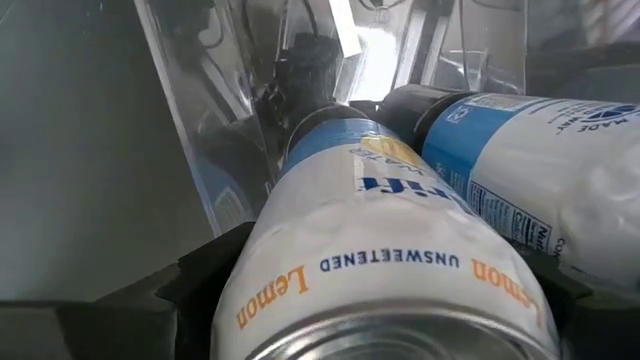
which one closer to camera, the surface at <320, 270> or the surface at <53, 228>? The surface at <320, 270>
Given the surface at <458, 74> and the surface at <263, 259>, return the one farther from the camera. The surface at <458, 74>
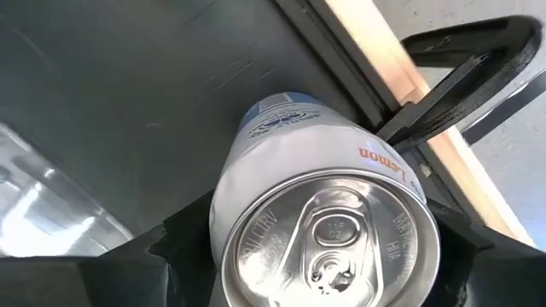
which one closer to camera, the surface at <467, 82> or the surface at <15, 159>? The surface at <467, 82>
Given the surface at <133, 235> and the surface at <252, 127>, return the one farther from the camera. The surface at <133, 235>
